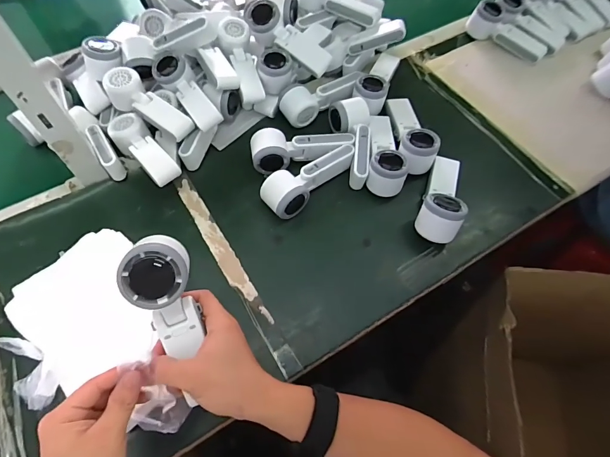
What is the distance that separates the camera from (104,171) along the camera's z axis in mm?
533

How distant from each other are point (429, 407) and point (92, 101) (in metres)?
0.960

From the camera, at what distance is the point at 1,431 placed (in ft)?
1.283

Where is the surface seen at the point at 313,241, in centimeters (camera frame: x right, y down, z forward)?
(1.1, 1.9, 53.3)

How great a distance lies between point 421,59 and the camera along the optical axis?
2.438 ft

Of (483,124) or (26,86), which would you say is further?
(483,124)

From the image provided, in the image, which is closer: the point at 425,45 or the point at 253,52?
the point at 253,52

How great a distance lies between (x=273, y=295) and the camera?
492 mm

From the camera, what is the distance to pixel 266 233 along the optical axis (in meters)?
0.532

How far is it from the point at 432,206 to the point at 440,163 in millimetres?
119

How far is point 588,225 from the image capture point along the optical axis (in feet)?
2.589

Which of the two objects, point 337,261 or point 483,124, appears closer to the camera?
point 337,261

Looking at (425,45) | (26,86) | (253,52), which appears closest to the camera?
(26,86)

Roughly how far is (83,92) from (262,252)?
419mm

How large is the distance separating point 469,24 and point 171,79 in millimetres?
627

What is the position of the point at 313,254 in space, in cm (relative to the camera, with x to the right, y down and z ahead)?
(1.2, 3.8, 52.3)

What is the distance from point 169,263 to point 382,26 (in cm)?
58.3

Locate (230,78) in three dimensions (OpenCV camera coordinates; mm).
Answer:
(-124, -245, 579)

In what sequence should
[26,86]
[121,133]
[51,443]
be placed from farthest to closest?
1. [121,133]
2. [26,86]
3. [51,443]

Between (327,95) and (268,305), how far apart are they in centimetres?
39.0

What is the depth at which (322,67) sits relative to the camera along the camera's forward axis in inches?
23.86

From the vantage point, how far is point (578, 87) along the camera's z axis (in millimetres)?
681

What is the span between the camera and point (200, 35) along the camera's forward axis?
594mm
